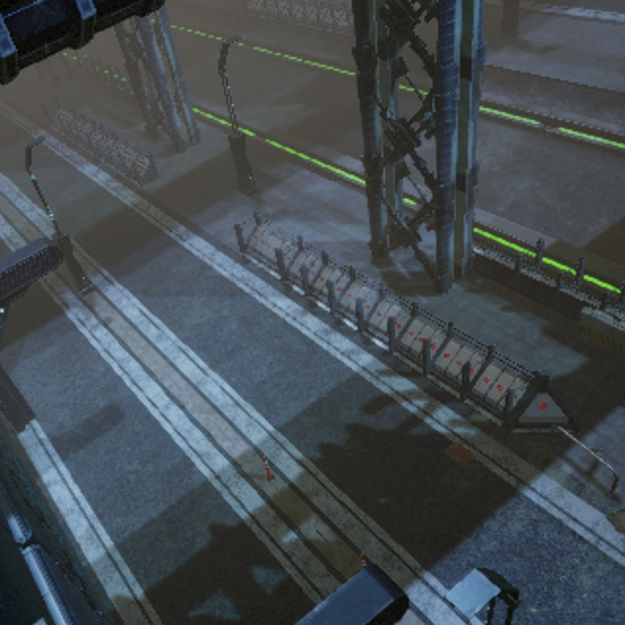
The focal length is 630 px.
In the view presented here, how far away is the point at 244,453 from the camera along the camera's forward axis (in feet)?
52.4

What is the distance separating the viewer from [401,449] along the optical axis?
15638 millimetres

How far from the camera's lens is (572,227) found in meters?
22.7

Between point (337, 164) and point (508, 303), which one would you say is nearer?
point (508, 303)

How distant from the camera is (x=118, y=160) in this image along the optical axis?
28426mm

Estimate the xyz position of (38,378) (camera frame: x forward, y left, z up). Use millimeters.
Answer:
(19023, 8882, -2135)

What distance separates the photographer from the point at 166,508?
15.0 meters

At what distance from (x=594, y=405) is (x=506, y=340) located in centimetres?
274

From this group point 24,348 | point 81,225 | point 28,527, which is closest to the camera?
point 28,527

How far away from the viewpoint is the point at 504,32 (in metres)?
31.4

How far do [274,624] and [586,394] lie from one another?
917cm

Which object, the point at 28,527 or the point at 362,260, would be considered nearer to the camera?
the point at 28,527

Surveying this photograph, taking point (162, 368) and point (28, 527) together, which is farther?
point (162, 368)

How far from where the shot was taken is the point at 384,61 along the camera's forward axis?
17435mm

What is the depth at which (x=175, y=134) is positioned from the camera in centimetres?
2808

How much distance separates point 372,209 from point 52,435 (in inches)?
460

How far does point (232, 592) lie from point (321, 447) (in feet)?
13.9

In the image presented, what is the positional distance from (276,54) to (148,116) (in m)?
11.3

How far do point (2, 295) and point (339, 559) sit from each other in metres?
10.5

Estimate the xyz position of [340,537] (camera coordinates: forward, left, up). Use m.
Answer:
(14.08, -0.56, -5.06)

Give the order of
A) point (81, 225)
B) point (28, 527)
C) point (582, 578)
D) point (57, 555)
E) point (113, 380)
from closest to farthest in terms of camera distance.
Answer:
1. point (28, 527)
2. point (57, 555)
3. point (582, 578)
4. point (113, 380)
5. point (81, 225)

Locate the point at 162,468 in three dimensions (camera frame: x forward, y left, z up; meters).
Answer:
(15.90, 3.99, -4.14)

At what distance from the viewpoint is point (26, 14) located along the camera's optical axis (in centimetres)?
863
